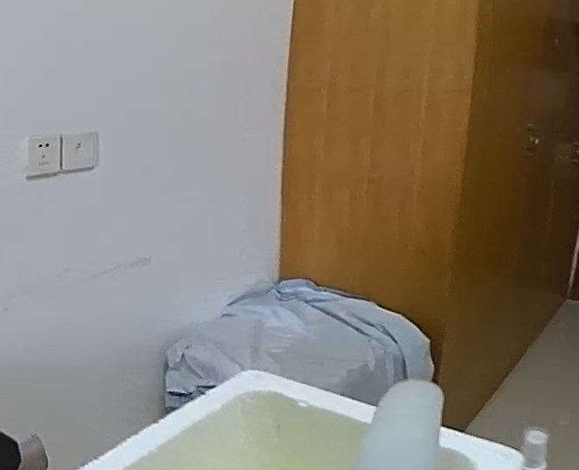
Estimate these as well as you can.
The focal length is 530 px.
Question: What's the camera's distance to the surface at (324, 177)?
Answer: 1577 millimetres

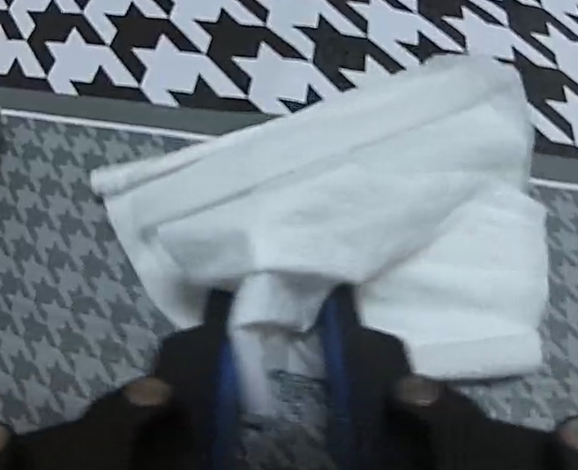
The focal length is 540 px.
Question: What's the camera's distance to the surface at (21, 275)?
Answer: 136 millimetres

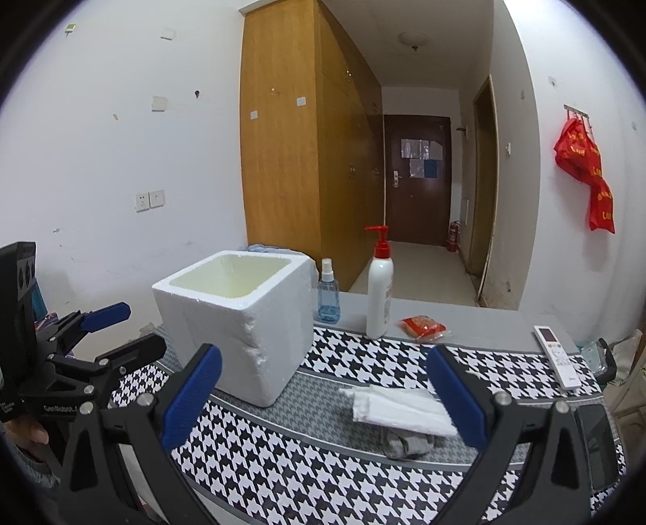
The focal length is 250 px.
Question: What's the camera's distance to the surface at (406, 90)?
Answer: 2869 millimetres

